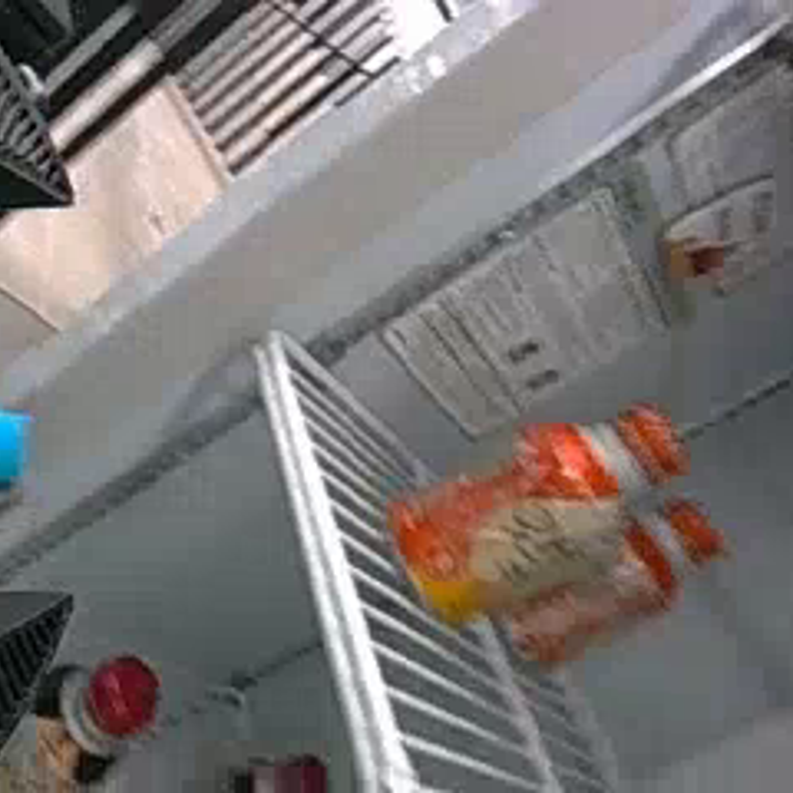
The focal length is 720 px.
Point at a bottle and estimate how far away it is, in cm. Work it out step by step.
Pixel: (507, 536)
Opposite edges: (405, 557), (685, 457)
Size in pixels = sqrt((685 - 405)^2 + (557 - 457)^2) = 297 px
True size ≈ 12.7 cm
Distance from the camera = focal length * true size / size in pixels = 720 * 12.7 / 297 = 30.8 cm
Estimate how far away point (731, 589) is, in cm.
50.3
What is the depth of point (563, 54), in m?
0.321
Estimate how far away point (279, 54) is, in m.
3.886
